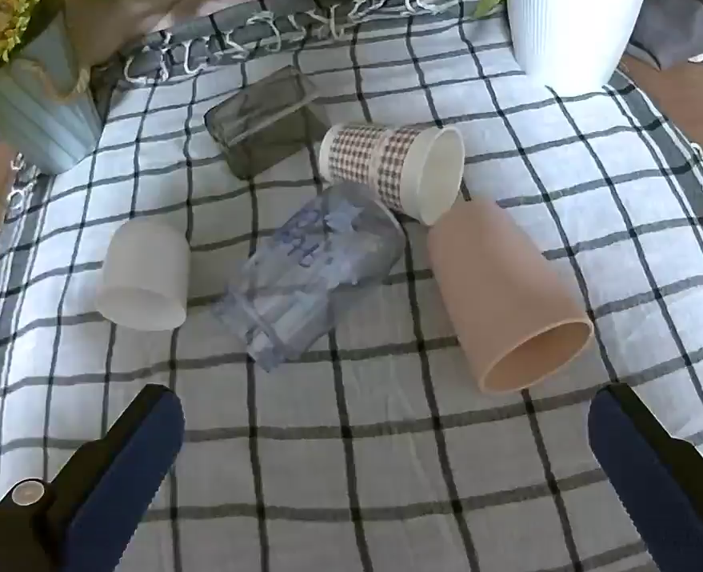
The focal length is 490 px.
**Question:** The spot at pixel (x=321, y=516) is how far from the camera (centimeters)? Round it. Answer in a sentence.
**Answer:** That's 27 cm.

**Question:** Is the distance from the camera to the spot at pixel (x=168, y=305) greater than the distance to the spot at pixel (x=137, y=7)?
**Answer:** nope

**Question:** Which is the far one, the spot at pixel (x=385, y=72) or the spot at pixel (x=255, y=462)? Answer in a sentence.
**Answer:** I'd go with the spot at pixel (x=385, y=72).

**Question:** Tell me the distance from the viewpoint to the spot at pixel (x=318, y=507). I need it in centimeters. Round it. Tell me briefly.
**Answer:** About 28 cm.

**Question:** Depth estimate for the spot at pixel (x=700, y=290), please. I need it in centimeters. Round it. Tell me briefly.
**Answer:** 30 cm.

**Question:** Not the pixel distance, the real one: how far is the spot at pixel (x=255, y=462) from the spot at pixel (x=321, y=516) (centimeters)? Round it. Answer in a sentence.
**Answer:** That's roughly 5 cm.

